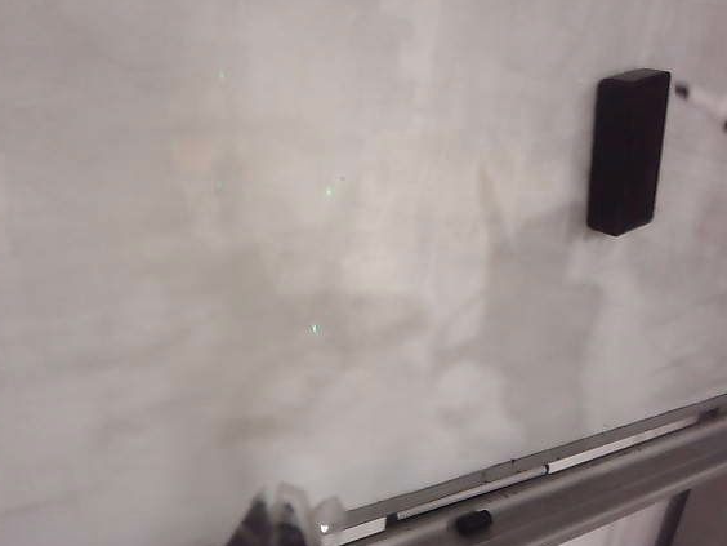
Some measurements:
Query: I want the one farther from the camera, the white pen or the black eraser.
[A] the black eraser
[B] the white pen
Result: [B]
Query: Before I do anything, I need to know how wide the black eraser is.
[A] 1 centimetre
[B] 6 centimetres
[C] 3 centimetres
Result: [B]
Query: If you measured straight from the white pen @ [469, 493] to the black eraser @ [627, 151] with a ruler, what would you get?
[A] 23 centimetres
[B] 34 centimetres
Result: [B]
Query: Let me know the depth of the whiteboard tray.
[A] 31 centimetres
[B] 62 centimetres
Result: [B]
